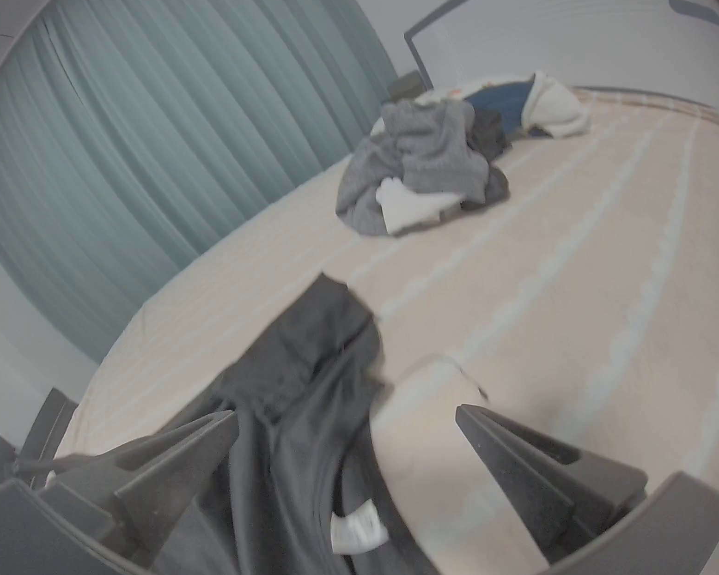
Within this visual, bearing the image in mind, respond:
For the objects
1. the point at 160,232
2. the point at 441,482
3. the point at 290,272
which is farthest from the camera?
the point at 160,232

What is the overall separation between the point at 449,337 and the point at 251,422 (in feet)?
0.525

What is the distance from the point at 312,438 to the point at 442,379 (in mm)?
92

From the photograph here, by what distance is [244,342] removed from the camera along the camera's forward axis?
0.890 ft

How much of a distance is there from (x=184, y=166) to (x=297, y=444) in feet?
5.208

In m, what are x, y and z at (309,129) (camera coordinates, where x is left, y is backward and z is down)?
(0.279, -1.233, -0.927)

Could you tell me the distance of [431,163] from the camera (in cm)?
23.5

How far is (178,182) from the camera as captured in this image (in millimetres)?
1118

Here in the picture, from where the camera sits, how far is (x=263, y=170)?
126.5 centimetres

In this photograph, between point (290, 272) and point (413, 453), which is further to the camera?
point (290, 272)

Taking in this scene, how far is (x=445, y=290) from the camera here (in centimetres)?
19.5

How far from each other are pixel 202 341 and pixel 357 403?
1.017 feet

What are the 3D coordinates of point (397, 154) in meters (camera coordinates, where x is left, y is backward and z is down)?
(-0.053, -0.299, -0.179)

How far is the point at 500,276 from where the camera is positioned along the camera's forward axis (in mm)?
179

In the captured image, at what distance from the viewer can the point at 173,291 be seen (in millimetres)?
803

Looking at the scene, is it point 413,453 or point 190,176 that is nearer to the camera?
point 413,453

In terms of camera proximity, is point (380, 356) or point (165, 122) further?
point (165, 122)

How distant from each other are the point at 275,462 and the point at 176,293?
854 mm

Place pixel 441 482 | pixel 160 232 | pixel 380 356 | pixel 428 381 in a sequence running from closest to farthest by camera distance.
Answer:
pixel 441 482
pixel 428 381
pixel 380 356
pixel 160 232

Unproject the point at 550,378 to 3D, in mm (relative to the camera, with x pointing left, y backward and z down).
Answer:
(-109, -110, 50)

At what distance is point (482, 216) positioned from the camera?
24.8 centimetres

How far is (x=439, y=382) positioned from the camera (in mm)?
141

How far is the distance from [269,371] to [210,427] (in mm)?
125
